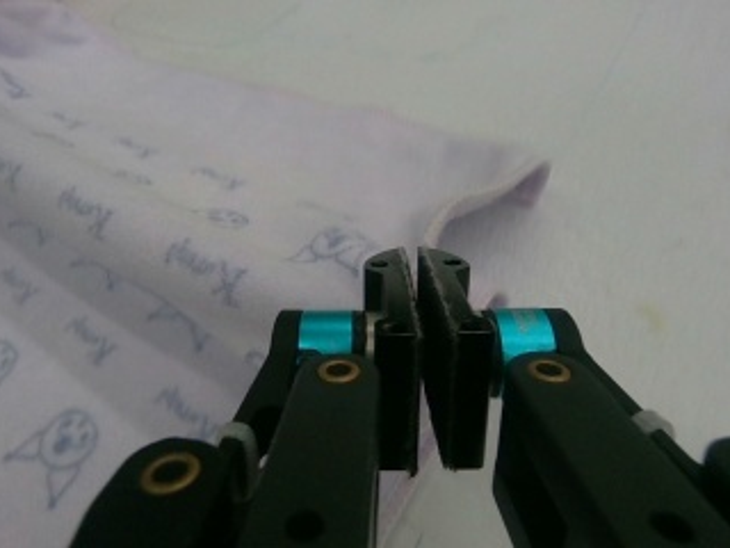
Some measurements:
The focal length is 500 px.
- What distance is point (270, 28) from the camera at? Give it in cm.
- 30.6 centimeters
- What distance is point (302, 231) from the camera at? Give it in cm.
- 18.5 centimeters
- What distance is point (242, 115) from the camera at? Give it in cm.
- 24.9 centimeters
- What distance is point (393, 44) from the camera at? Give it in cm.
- 27.2 centimeters
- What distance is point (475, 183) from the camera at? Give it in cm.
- 19.0 centimeters
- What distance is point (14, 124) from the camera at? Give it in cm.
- 22.0 centimeters
